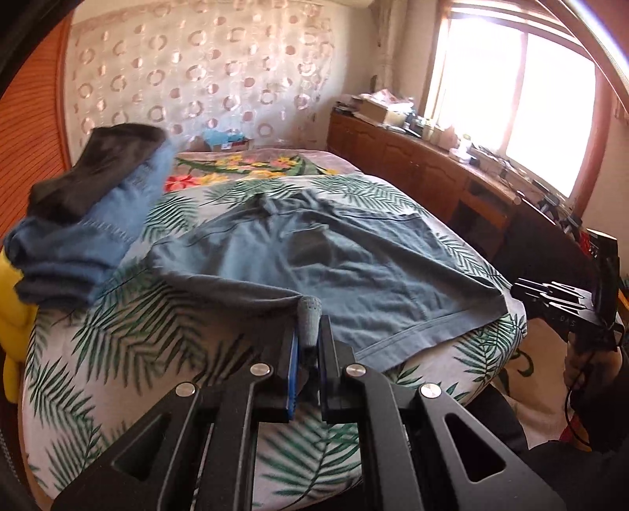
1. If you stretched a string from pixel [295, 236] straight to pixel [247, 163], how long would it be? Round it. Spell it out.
one hundred nine centimetres
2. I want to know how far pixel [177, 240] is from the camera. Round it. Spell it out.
twenty-eight centimetres
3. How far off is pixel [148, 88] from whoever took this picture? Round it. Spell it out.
one hundred seventeen centimetres
